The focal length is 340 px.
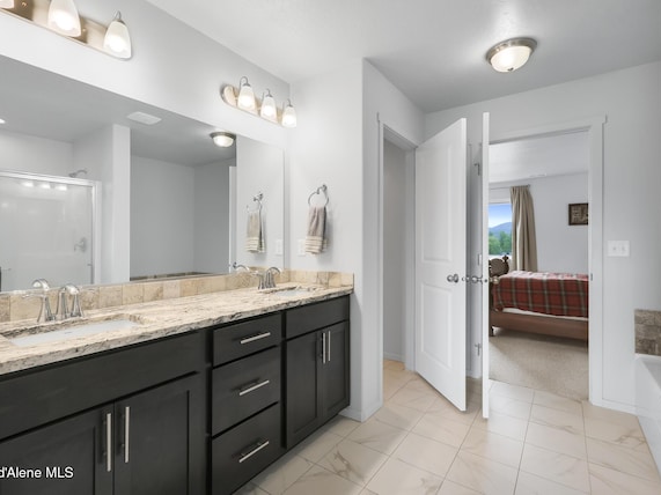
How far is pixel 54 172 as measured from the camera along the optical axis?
57.0 inches

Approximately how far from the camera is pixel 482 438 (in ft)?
6.83

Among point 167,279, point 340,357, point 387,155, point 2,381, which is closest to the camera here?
point 2,381

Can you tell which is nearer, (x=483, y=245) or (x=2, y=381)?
(x=2, y=381)

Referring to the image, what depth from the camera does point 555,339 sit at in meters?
4.19

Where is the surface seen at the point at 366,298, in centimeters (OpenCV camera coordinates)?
(24, 35, 233)

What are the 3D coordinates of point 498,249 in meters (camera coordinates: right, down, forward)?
(3.71, 0.04, 7.69)

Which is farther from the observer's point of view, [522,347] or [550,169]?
[550,169]

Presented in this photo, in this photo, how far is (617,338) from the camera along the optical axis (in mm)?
2454

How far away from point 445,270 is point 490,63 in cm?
145

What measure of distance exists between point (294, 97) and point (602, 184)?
7.66 ft

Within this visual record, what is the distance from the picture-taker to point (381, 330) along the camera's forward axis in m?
2.50

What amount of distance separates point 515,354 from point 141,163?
12.5ft

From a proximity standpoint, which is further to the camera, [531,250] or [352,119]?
[531,250]

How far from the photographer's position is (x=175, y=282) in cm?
192

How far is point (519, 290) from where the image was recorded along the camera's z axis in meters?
4.38

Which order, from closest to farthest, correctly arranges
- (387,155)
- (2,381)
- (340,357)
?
1. (2,381)
2. (340,357)
3. (387,155)

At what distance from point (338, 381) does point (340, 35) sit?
2115 mm

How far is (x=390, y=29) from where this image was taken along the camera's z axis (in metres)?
2.00

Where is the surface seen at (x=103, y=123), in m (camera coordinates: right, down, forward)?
(-1.08, -0.59, 1.61)

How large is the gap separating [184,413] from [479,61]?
105 inches

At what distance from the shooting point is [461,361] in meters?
2.40

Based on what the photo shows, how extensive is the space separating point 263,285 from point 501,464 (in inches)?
66.4
